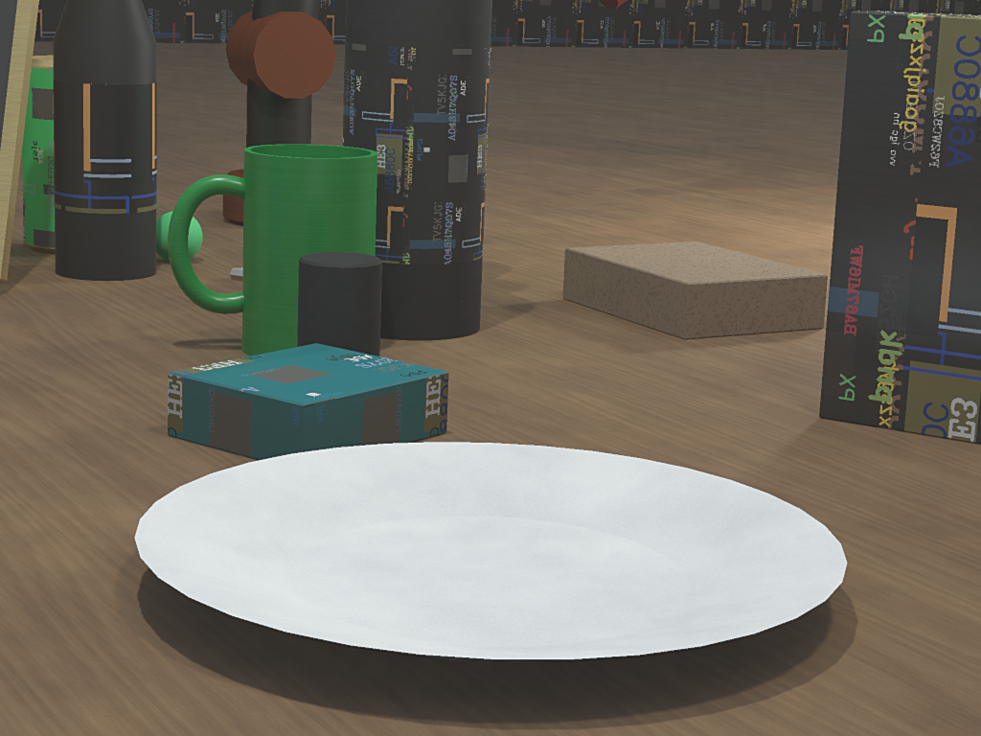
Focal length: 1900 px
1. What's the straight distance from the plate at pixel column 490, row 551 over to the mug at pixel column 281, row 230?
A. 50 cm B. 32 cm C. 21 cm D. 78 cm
B. 32 cm
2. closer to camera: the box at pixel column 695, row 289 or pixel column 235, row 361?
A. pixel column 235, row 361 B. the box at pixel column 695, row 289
A. pixel column 235, row 361
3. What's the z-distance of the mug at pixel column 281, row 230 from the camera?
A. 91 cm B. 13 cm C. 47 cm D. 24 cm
A. 91 cm
